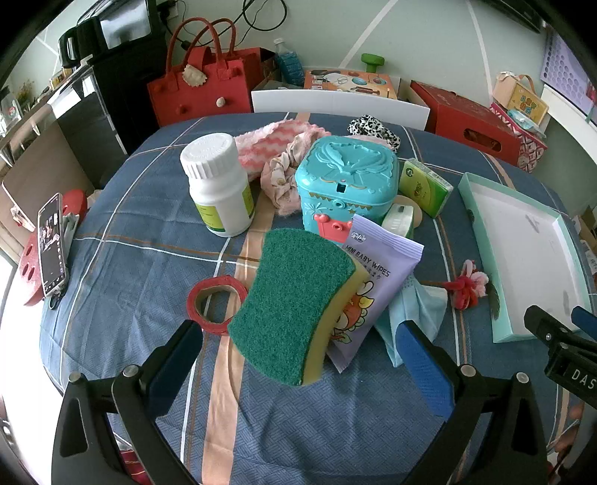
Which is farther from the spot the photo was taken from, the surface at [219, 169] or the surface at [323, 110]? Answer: surface at [323, 110]
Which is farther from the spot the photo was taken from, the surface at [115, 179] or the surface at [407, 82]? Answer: surface at [407, 82]
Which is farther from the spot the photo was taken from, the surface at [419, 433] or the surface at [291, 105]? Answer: surface at [291, 105]
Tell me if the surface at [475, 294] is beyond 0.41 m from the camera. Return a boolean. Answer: false
